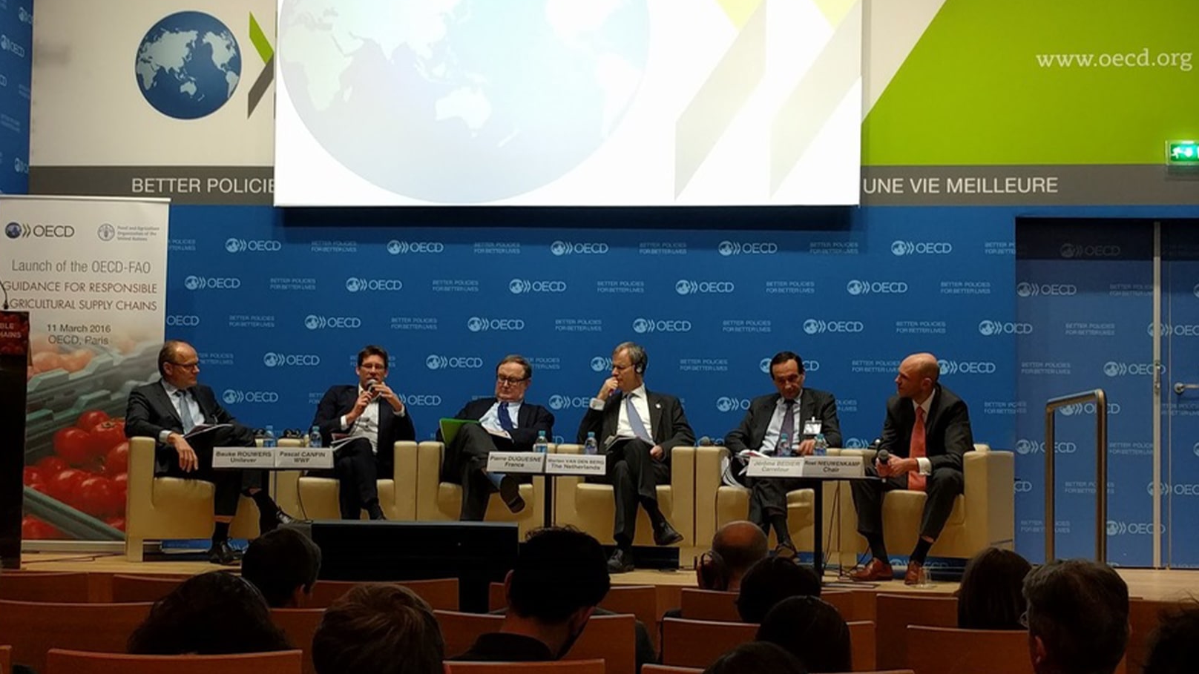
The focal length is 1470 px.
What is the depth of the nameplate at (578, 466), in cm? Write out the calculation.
Edges: (545, 464), (606, 466)
Physical size ≈ 29.6 cm
Size in pixels = sqrt((606 - 545)^2 + (466 - 464)^2) = 61 px
Depth = focal length * physical size / size in pixels = 1470 * 29.6 / 61 = 713.3 cm
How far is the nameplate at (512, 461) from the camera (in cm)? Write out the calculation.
Edges: (486, 461), (544, 463)
Physical size ≈ 28.1 cm
Size in pixels = sqrt((544 - 486)^2 + (463 - 461)^2) = 58 px
Depth = focal length * physical size / size in pixels = 1470 * 28.1 / 58 = 712.2 cm
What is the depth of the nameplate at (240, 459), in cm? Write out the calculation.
Edges: (212, 457), (275, 458)
Physical size ≈ 30.9 cm
Size in pixels = sqrt((275 - 212)^2 + (458 - 457)^2) = 63 px
Depth = focal length * physical size / size in pixels = 1470 * 30.9 / 63 = 721.0 cm
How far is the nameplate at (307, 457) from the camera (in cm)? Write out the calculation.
Edges: (275, 459), (333, 458)
Physical size ≈ 28.7 cm
Size in pixels = sqrt((333 - 275)^2 + (459 - 458)^2) = 58 px
Depth = focal length * physical size / size in pixels = 1470 * 28.7 / 58 = 727.4 cm
